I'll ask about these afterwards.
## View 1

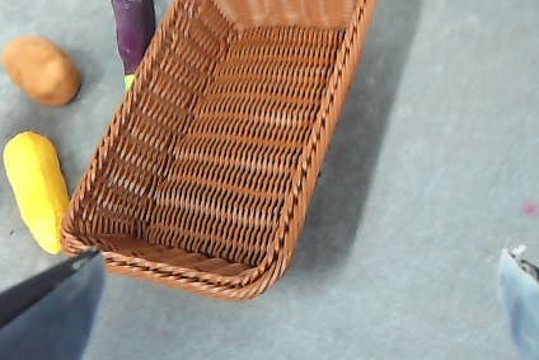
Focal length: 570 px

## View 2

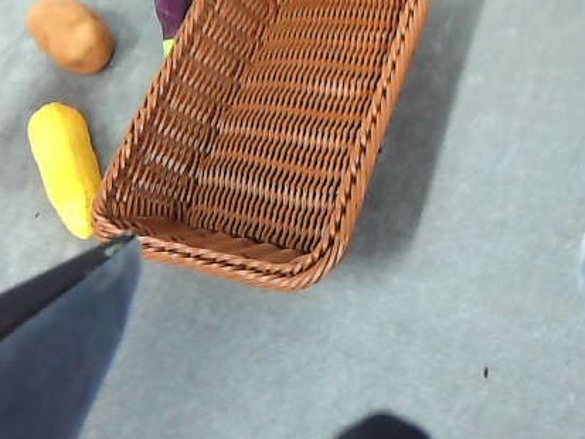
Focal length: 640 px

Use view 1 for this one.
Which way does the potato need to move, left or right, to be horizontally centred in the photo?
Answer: right
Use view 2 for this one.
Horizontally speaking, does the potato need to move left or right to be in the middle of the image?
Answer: right
